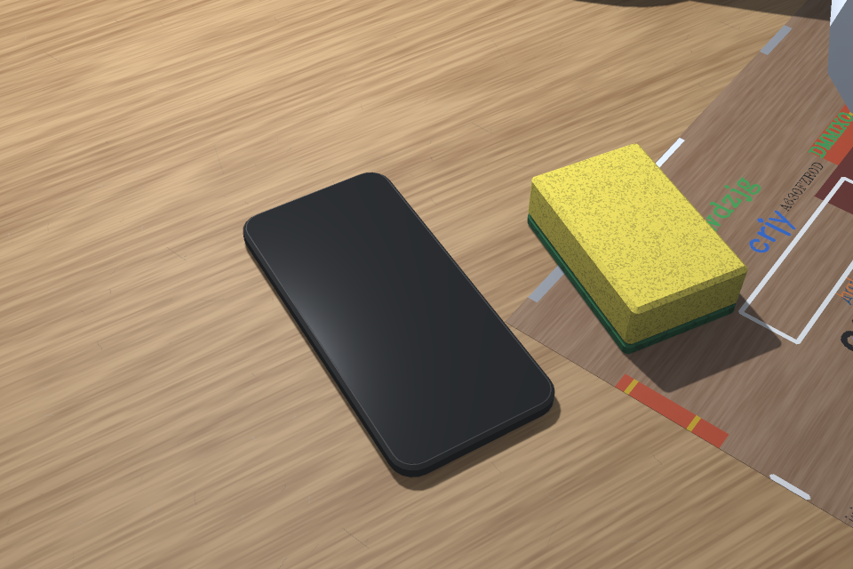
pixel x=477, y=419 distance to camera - 44.2 cm
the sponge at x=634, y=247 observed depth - 47.3 cm
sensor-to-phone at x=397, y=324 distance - 47.3 cm
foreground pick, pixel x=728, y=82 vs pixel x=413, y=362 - pixel x=413, y=362
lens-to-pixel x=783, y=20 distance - 62.9 cm
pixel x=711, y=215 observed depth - 52.8 cm
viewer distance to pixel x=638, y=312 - 45.2 cm
